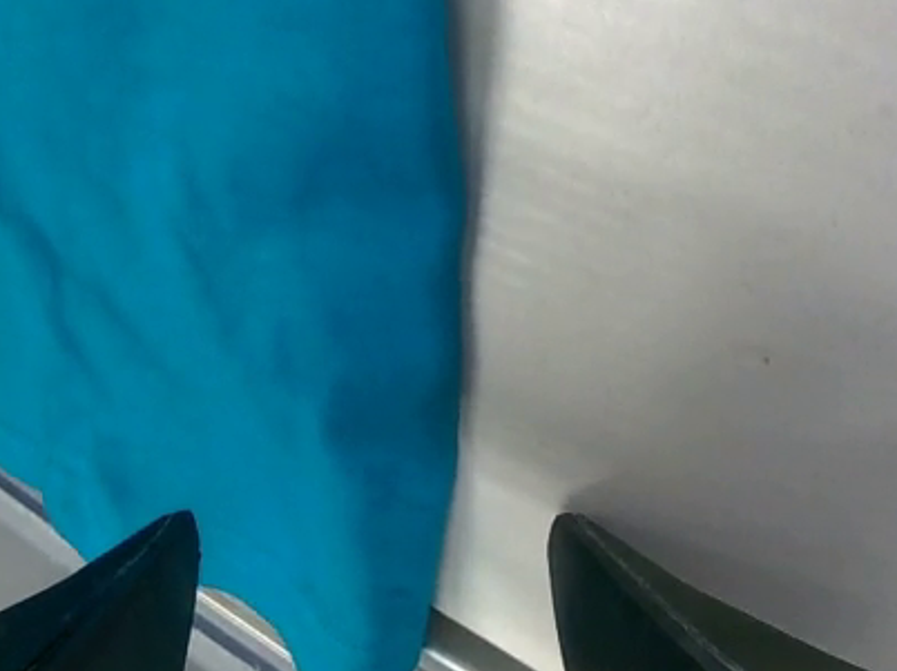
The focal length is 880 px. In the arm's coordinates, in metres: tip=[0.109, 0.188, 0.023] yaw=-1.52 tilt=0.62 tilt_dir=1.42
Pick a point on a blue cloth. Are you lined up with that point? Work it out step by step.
Blue cloth: at (119, 121)
Spot straight below the gripper: (424, 470)
Gap right in the image ≈ -0.062 m
Gap up in the image ≈ 0.050 m
Image right, in the arm's axes = (cos(yaw), sin(yaw)) = (cos(-1.52), sin(-1.52)) = (0.051, -0.999)
Image up, in the arm's axes = (-sin(yaw), cos(yaw)) = (0.999, 0.051)
Move = gap right × image right + gap up × image up = -0.062 × (0.051, -0.999) + 0.050 × (0.999, 0.051) = (0.047, 0.064) m
Goal = tip + move = (0.109, 0.188) + (0.047, 0.064) = (0.156, 0.252) m
Length of the move = √(0.047² + 0.064²) = 0.079 m
Lined up (within 0.02 m)? 0.079 ≥ 0.02, so no
